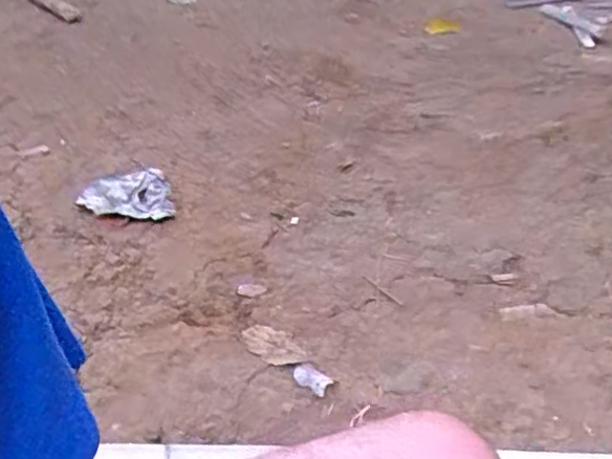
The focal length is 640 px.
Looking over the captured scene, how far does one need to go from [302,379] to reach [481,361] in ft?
0.942

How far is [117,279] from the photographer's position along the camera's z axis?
1.251 m

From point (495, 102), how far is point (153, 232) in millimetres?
897

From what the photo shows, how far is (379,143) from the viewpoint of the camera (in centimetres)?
154.9

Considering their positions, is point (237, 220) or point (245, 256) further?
point (237, 220)

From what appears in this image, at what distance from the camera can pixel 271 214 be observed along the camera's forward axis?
1398 millimetres

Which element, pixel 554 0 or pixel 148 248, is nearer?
pixel 148 248

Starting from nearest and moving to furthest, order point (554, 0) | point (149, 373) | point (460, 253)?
point (149, 373) < point (460, 253) < point (554, 0)

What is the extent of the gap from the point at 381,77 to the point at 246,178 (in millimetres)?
640

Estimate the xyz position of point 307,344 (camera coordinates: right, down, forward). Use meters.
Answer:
(0.003, 0.190, 1.064)

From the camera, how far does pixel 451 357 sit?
1.036 meters

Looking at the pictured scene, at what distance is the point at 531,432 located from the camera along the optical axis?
0.920 m

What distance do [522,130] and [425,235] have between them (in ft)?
1.524

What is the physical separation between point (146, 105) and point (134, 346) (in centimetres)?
94.9

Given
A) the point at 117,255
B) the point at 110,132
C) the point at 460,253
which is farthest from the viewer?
the point at 110,132

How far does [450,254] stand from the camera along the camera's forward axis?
1180 mm

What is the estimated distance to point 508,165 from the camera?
1411mm

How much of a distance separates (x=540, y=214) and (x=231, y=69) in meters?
1.151

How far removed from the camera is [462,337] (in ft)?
3.467

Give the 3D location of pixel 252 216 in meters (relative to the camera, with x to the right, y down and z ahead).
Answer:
(-0.119, -0.029, 1.424)

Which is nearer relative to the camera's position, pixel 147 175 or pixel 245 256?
pixel 245 256

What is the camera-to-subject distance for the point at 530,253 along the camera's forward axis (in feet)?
3.993

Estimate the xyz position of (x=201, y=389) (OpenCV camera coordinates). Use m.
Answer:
(-0.160, 0.245, 0.989)
